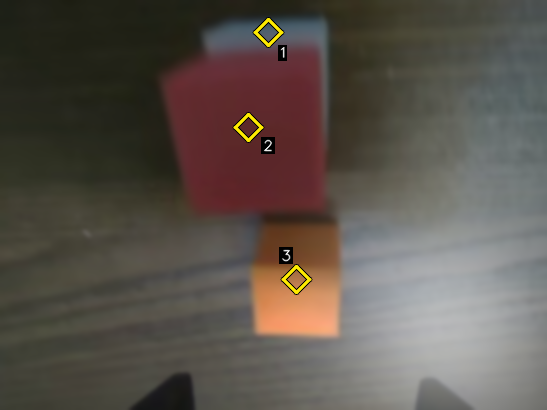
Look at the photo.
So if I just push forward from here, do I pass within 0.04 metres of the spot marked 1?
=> nope
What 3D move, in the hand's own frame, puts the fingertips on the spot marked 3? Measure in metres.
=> left by 0.003 metres, then up by 0.010 metres, then forward by 0.035 metres
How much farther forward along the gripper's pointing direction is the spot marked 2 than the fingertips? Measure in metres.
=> roughly 0.005 metres
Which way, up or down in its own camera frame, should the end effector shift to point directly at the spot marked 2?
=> up
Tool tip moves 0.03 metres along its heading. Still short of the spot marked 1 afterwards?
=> yep
